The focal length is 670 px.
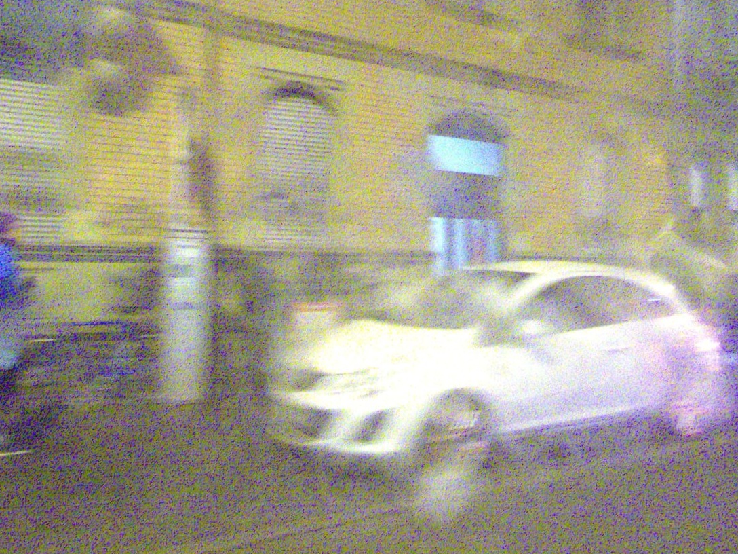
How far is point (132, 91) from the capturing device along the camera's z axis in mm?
7079

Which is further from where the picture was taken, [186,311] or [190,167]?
[190,167]

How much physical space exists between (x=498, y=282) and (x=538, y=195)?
584 centimetres

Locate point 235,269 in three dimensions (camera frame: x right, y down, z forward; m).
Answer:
(-1.56, -0.09, 7.73)

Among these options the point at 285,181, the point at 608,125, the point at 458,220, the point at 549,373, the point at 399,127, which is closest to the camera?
the point at 549,373

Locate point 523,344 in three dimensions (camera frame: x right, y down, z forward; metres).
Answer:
(1.11, 0.46, 4.83)

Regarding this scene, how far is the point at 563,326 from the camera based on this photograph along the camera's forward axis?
16.6 feet

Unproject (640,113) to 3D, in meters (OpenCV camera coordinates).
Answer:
(4.81, -2.80, 11.90)

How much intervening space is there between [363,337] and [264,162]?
4122 millimetres

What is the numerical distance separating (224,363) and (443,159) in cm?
559

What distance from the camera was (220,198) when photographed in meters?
7.77

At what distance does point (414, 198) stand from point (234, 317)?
10.0 feet

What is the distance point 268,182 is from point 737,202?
10.5 m

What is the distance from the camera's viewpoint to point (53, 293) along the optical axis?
6700 millimetres

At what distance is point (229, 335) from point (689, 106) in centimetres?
957

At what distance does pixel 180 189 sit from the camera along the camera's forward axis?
7353 millimetres

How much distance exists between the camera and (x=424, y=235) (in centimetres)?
937

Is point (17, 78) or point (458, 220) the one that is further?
point (458, 220)

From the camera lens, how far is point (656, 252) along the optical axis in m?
12.0

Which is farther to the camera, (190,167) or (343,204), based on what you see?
(343,204)

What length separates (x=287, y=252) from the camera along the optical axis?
816cm

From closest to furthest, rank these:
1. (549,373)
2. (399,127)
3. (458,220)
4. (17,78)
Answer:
(549,373) < (17,78) < (399,127) < (458,220)

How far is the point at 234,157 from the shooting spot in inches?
309
